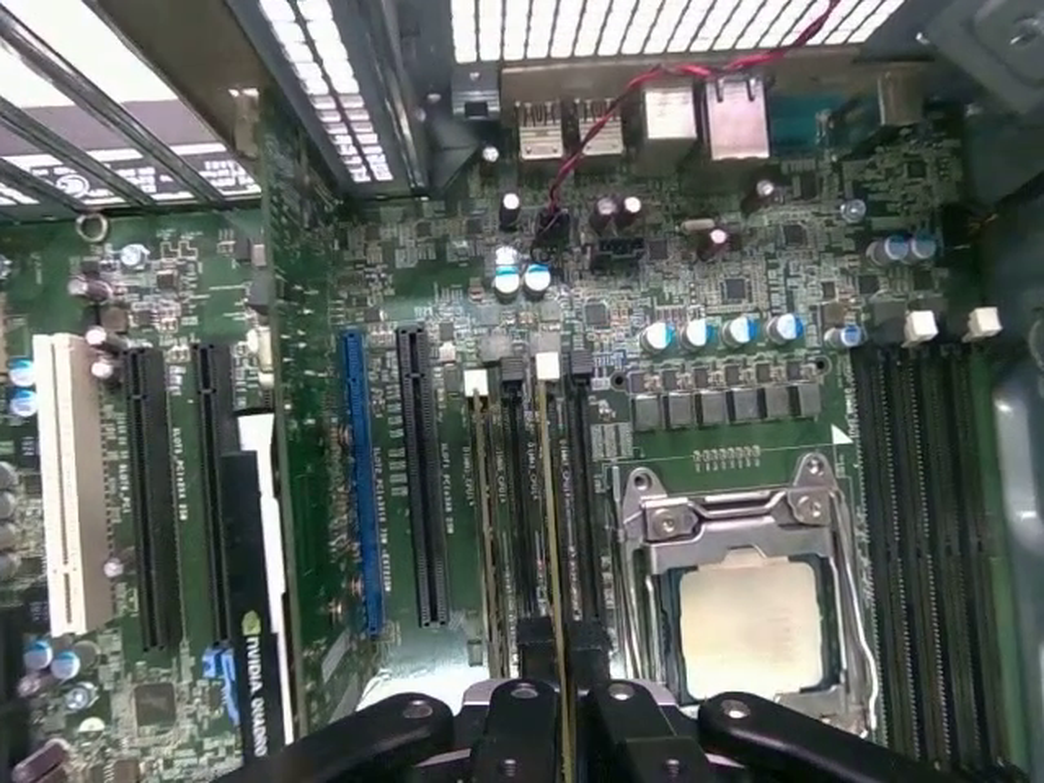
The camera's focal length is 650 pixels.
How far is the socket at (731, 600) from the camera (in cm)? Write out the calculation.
Physical size: about 7.3 cm
Edges: (628, 609), (856, 591)
Apparent size = sqrt((856 - 628)^2 + (609 - 591)^2) = 229 px
Depth = focal length * physical size / apparent size = 650 * 7.3 / 229 = 20.7 cm
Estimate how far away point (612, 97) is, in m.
0.19
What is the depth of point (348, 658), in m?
0.16
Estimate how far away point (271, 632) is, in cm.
12.9
